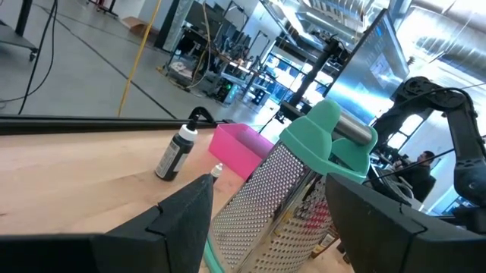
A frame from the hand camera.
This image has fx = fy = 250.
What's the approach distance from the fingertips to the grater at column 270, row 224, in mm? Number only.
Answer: 127
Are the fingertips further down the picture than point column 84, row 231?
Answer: No.
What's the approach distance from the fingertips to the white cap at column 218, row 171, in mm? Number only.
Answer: 316
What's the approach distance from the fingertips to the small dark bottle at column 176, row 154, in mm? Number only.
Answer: 258
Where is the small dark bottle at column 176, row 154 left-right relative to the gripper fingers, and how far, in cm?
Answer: left by 11.8
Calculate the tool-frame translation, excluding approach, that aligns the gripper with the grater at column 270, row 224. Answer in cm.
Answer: right by 1.8; down by 12.7
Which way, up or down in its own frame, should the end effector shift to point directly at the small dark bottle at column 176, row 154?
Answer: down
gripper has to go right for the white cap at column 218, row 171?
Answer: No.
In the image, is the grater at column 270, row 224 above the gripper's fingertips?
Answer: No.
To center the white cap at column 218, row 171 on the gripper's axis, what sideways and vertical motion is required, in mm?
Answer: left by 61; down by 158
